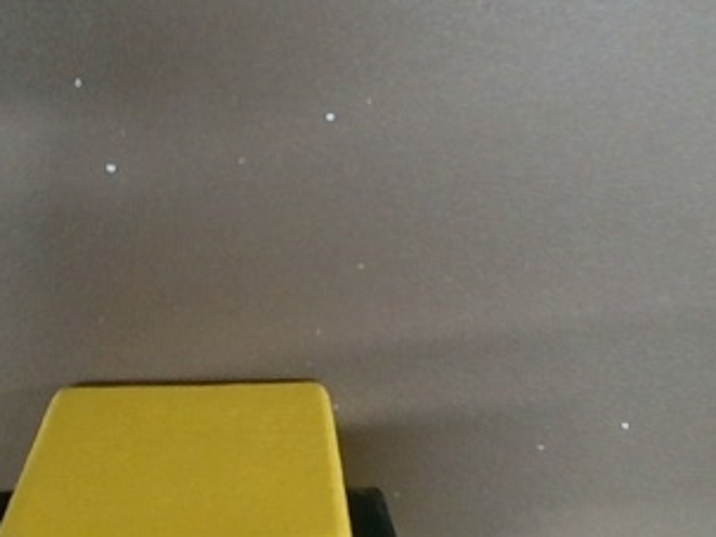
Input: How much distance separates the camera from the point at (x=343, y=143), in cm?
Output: 15.5 cm
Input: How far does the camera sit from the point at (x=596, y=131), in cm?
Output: 15.9 cm
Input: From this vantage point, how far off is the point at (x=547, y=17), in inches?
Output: 6.0 in
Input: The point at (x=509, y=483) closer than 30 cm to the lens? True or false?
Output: true
